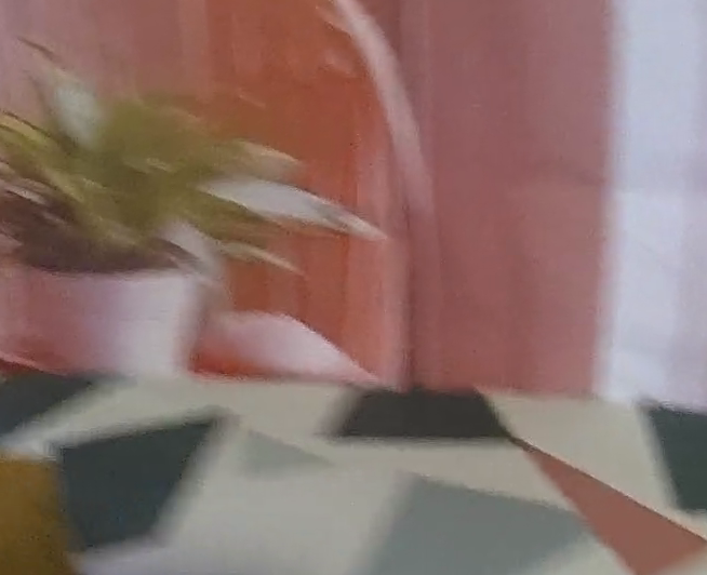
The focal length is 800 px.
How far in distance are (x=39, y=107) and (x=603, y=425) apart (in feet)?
1.35

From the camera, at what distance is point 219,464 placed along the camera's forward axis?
43.8cm

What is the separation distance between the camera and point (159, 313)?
0.54 metres

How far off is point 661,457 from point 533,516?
99mm

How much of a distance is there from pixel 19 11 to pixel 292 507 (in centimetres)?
36.4

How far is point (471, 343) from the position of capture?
0.51 meters

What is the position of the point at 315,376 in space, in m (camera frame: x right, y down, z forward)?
(-0.026, 0.059, 0.536)

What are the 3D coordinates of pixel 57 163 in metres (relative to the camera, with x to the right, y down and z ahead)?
(-0.196, -0.091, 0.523)

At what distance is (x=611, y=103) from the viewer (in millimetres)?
431

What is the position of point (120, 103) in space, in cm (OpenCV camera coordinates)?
(-14.4, -12.3, 49.7)

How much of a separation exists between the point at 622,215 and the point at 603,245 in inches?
0.86

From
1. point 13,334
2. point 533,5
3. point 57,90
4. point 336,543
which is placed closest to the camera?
point 336,543

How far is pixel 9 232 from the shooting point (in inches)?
21.79

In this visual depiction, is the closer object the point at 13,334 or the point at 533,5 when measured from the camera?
the point at 533,5

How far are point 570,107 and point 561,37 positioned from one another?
1.59 inches

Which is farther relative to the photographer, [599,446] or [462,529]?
[599,446]

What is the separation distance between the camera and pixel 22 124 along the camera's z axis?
1.696ft

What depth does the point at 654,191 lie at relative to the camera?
44.5 centimetres

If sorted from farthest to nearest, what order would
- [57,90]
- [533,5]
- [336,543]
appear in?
1. [57,90]
2. [533,5]
3. [336,543]

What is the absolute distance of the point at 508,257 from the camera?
1.574ft

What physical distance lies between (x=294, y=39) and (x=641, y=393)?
0.983 feet

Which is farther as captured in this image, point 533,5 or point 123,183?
point 123,183

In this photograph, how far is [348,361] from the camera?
528 millimetres
